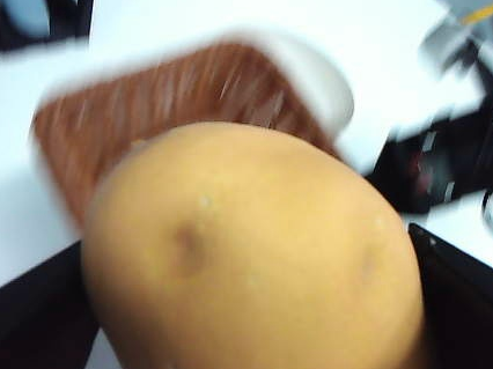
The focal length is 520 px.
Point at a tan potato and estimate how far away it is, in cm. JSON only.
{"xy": [252, 272], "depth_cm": 8.2}
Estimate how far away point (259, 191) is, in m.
0.090
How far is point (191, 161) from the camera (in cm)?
9.4
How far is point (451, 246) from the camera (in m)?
0.116
